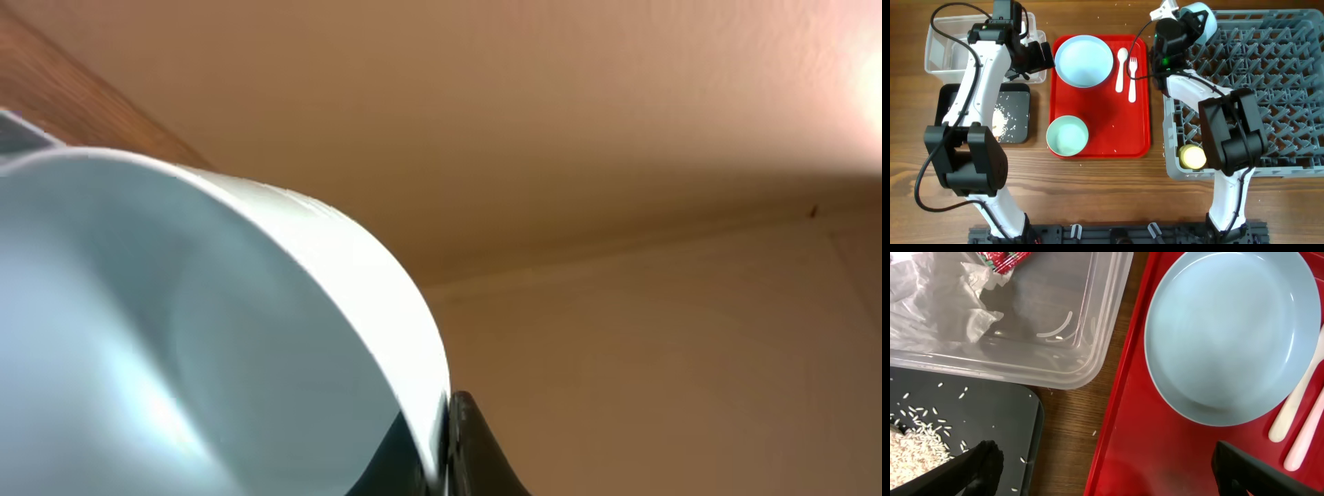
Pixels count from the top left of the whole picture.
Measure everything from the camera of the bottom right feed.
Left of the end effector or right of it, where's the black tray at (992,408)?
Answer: Left
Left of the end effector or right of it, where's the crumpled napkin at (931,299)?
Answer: Left
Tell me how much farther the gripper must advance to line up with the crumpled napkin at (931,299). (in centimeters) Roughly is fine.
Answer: 11 centimeters
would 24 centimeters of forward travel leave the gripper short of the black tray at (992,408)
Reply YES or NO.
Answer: NO
